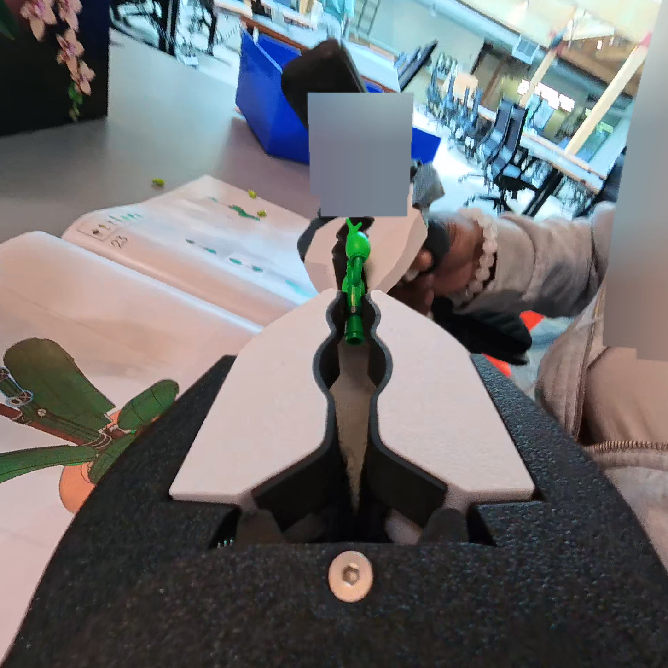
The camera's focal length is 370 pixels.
(1) Camera distance of the surface at (289,162) (metres)? Tell me briefly.
Solution: Relative to the camera, the surface at (289,162) sits at a depth of 0.519 m.
(2) Is the surface at (303,275) at a shallower depth than the surface at (383,342)?
Solution: no
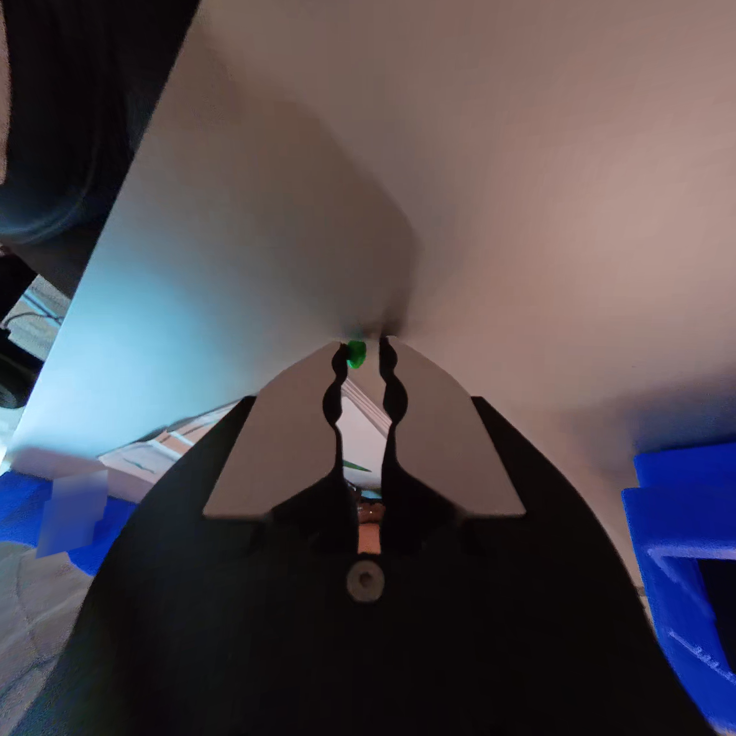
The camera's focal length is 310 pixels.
(3) Camera distance of the surface at (446,55) (metres)? Tell me briefly.
Solution: Relative to the camera, the surface at (446,55) sits at a depth of 0.071 m.
(4) Is the surface at (651,300) at a shallower depth than the surface at (134,291)?
Solution: yes
